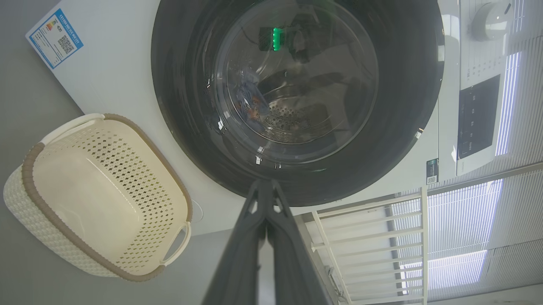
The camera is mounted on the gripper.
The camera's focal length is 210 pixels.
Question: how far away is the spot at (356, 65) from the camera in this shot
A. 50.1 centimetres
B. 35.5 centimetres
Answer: B

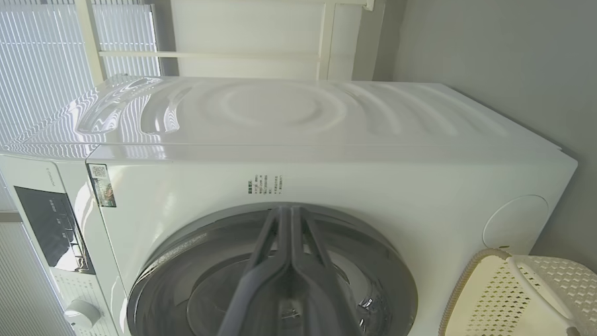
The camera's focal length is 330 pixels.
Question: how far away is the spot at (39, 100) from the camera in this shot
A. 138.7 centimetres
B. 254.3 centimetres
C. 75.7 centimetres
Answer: A

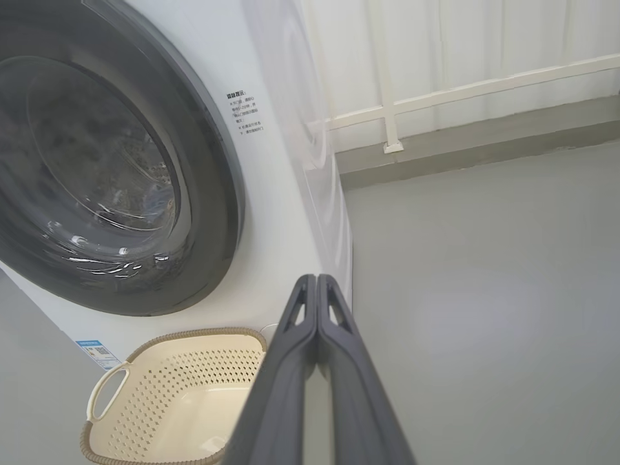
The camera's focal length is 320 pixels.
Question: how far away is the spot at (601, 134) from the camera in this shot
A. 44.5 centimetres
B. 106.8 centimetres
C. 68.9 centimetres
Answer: B

